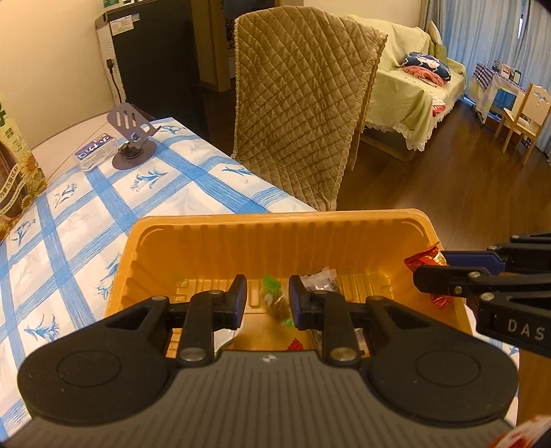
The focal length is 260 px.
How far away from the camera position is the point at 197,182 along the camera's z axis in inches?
13.37

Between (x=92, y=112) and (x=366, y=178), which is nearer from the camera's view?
(x=92, y=112)

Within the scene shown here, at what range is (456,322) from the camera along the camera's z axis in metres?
0.145

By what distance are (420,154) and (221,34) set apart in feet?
7.131

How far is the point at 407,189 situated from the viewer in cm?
145.6

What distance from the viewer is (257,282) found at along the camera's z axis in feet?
0.796

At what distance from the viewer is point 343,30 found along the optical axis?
0.460 meters

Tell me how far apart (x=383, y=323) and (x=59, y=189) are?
1.661 ft

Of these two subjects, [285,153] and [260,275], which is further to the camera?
[285,153]

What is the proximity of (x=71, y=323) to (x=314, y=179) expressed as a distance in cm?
71.1

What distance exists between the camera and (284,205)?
1.019ft

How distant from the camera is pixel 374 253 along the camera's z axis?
23.1 cm

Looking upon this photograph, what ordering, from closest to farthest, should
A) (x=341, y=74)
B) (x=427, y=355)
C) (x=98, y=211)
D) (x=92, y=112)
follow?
1. (x=427, y=355)
2. (x=98, y=211)
3. (x=341, y=74)
4. (x=92, y=112)

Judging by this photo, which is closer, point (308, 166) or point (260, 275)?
point (260, 275)

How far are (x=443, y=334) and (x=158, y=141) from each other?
47.5cm

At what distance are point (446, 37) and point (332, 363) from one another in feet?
15.052

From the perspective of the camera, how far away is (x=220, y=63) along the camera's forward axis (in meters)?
2.298

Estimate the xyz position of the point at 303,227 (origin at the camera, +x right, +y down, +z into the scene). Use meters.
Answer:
(0.028, 0.008, 0.212)

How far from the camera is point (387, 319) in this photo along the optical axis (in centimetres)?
7.5

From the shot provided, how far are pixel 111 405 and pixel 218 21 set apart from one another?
278.1 centimetres

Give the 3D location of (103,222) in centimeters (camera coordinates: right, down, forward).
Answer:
(-22.5, 0.6, 29.6)

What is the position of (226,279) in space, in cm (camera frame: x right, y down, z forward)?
(-4.2, 6.0, 24.4)

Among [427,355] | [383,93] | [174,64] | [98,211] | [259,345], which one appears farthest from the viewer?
[383,93]
